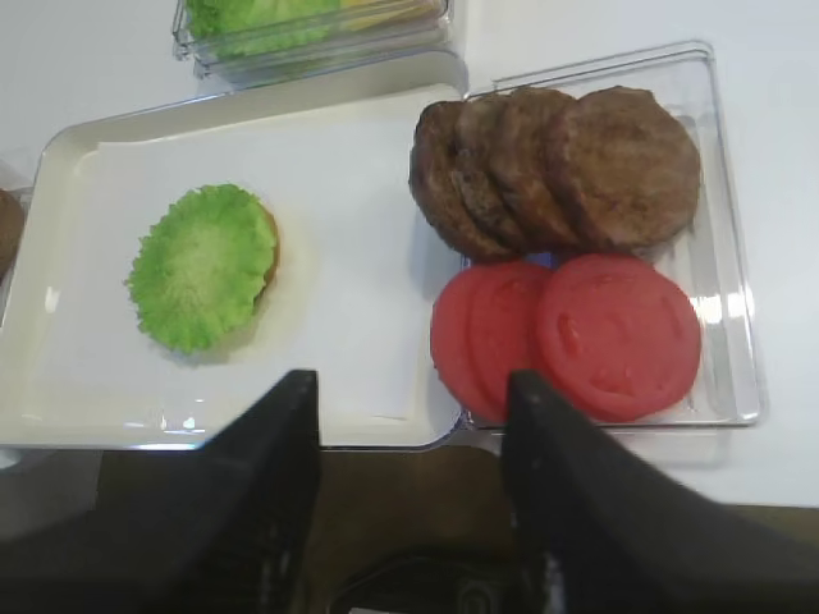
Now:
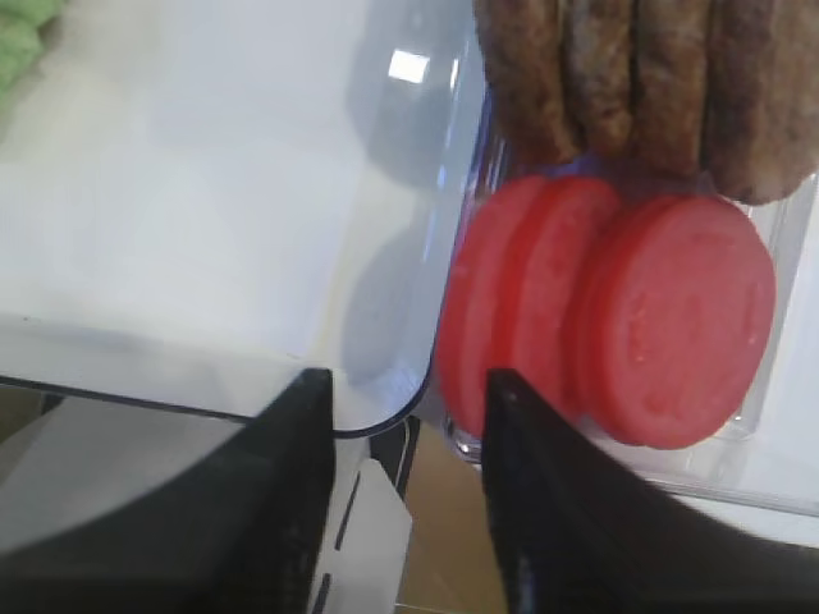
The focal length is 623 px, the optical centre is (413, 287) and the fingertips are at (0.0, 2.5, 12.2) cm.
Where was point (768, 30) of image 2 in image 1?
[565, 159]
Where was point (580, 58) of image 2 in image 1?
[468, 201]
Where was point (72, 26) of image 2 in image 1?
[281, 276]
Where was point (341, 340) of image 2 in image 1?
[426, 404]
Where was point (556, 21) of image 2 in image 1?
[455, 190]
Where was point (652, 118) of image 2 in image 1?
[521, 217]
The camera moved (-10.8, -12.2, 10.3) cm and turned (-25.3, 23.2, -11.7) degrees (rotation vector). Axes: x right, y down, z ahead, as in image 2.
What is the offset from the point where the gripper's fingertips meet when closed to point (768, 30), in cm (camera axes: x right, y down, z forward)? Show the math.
Match in image 1: (565, 159)
Lens distortion: small
Corrected for the turn = (565, 159) rotated by (25.3, -23.2, 11.7) degrees = (371, -158)
Shift in x = 371 − 768 = -397 px
Pixels from centre = 371 − 413 = -42 px
Depth = (focal length × move right − pixels from centre × move ahead) ÷ shift = (623 × (-10.8) − (-42) × 10.3) ÷ (-397) = (-6728.4 − (-432.6)) ÷ (-397) = -6295.8 ÷ (-397) = 15.9 cm
Right of the camera = (x − centre x) × depth ÷ focal length = (768 − 413) × 15.9 ÷ 623 = 9.1 cm
Down from the camera = (y − centre y) × depth ÷ focal length = (30 − 287) × 15.9 ÷ 623 = -6.6 cm
Offset = (right, down, depth) − fingertips = (9.1, -6.6, 15.9) − (0.0, 2.5, 12.2) = (9.1, -9.1, 3.7) cm
If I closed now, would that point be between the fingertips? no
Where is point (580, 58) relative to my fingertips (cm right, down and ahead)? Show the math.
Match in image 1: (468, 201)
Lens distortion: small
Corrected for the turn = (468, 201) rotated by (25.3, -23.2, 11.7) degrees = (247, -147)
Shift in x = 247 − 580 = -333 px
Pixels from centre = 247 − 413 = -166 px
Depth = (focal length × move right − pixels from centre × move ahead) ÷ shift = (623 × (-10.8) − (-166) × 10.3) ÷ (-333) = (-6728.4 − (-1709.8)) ÷ (-333) = -5018.6 ÷ (-333) = 15.1 cm
Right of the camera = (x − centre x) × depth ÷ focal length = (580 − 413) × 15.1 ÷ 623 = 4.0 cm
Down from the camera = (y − centre y) × depth ÷ focal length = (58 − 287) × 15.1 ÷ 623 = -5.6 cm
Offset = (right, down, depth) − fingertips = (4.0, -5.6, 15.1) − (0.0, 2.5, 12.2) = (4.0, -8.1, 2.9) cm
If I closed now, would that point be between the fingertips? no
